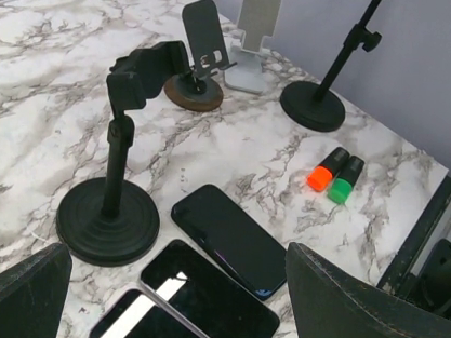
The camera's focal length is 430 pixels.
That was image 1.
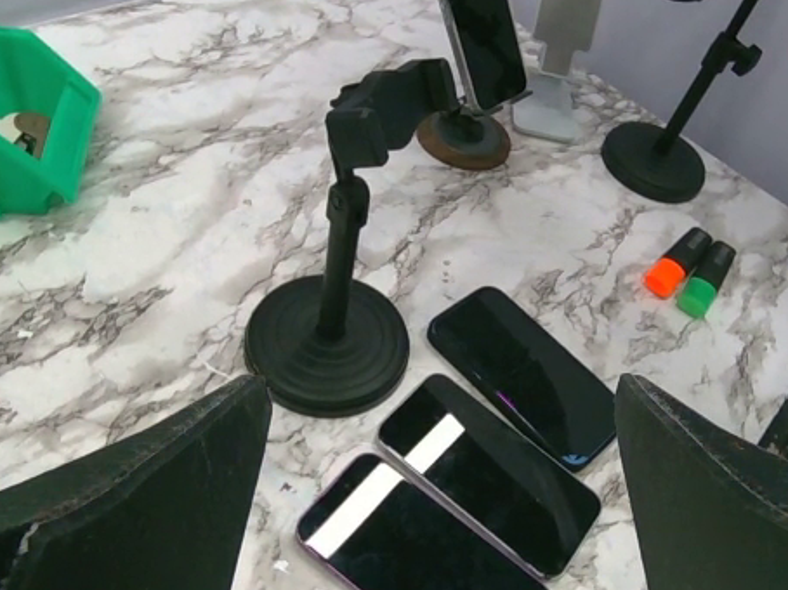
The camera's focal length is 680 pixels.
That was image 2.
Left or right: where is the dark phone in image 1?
left
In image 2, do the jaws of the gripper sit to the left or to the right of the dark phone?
left
